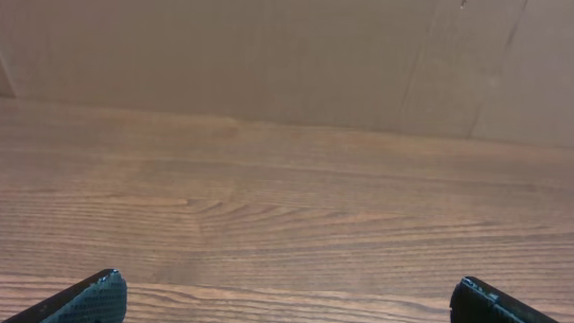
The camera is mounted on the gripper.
- How far away does the point at column 267, row 53 sit from the point where this was shot?
- 55.4 cm
- Am I right that the point at column 263, row 240 is closer to the camera than the point at column 444, row 187, or not? (Y/N)
- Y
- From the camera's viewpoint, is the point at column 468, row 192 closer in than the point at column 112, row 219? (Y/N)
- N
- what is distance of the point at column 521, row 180 to the camera
- 51.5 cm
